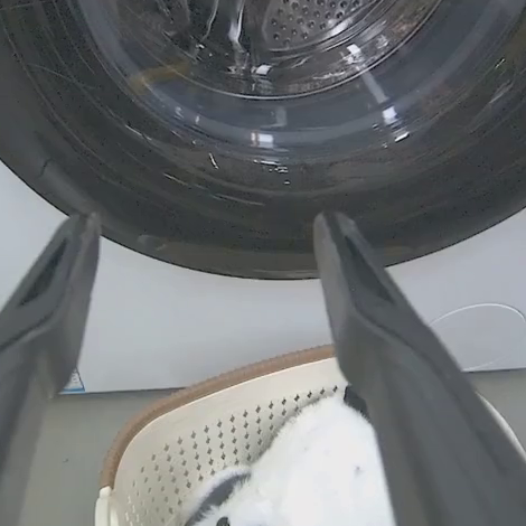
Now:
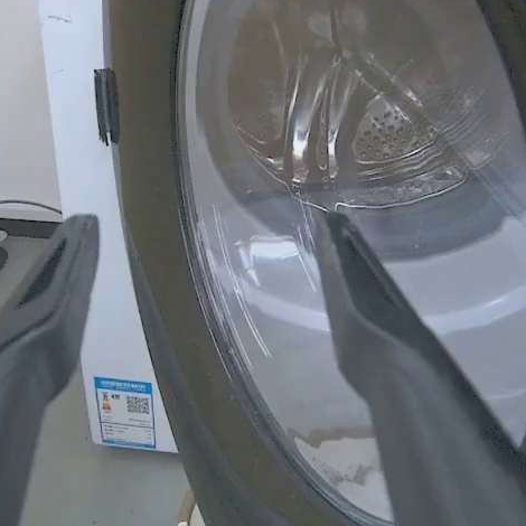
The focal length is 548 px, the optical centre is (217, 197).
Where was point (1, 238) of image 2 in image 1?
out of view
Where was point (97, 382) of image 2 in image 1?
hidden
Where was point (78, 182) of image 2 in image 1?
out of view
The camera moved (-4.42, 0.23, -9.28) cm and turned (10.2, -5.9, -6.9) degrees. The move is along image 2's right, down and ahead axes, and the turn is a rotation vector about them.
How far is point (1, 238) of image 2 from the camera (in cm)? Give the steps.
In image 1: out of view, so can't triangulate
Depth ≈ 110.8 cm
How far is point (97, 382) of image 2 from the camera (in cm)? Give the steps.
In image 1: hidden, so can't triangulate
Depth ≈ 62.9 cm
